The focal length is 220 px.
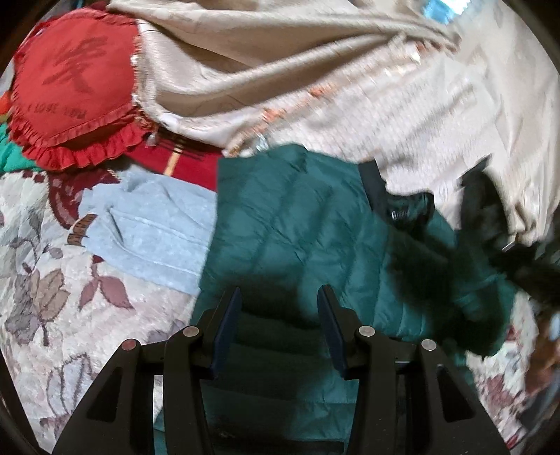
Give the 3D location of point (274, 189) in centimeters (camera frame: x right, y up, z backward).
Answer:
(-0.6, 5.0, -22.9)

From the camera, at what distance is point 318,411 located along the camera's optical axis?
13.6 centimetres

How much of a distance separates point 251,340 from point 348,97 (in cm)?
33.7

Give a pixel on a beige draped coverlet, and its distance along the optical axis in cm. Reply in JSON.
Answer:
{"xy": [315, 88], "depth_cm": 28.1}

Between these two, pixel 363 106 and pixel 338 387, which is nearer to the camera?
pixel 338 387

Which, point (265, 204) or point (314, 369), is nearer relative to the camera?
point (314, 369)

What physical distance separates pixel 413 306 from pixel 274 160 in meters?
0.261

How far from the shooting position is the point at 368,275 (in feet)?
0.746

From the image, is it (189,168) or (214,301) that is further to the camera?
(189,168)

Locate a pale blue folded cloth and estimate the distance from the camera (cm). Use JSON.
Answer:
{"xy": [153, 231], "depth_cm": 22.2}

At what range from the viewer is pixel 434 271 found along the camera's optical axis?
258 mm

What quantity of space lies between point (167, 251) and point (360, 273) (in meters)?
0.219

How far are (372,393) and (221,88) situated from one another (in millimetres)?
343

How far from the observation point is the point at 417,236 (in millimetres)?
292

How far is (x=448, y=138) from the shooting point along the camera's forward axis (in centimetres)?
30.0

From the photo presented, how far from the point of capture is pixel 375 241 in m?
0.244

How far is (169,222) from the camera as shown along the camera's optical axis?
0.753 ft

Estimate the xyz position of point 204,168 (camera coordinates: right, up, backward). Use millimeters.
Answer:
(-118, 104, -313)

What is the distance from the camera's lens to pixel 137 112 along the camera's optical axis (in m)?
0.251

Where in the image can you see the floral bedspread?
(52, 280)
